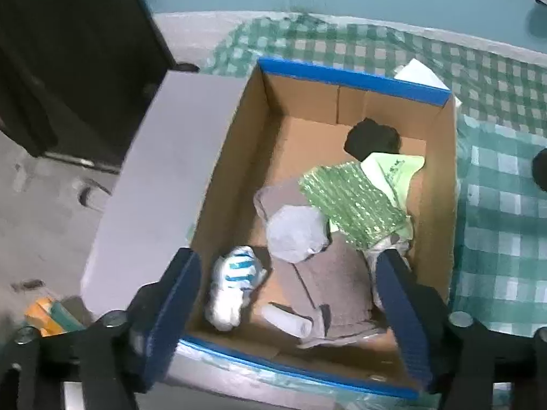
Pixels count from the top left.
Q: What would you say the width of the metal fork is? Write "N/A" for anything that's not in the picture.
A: N/A
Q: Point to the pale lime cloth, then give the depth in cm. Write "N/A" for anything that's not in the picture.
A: x=396, y=171, 38.5 cm
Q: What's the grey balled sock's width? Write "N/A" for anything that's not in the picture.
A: Around 6.3 cm
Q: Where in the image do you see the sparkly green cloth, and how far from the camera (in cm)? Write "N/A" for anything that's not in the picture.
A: x=356, y=206, 33.0 cm
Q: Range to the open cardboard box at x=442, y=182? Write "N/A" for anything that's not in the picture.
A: Around 31.7 cm
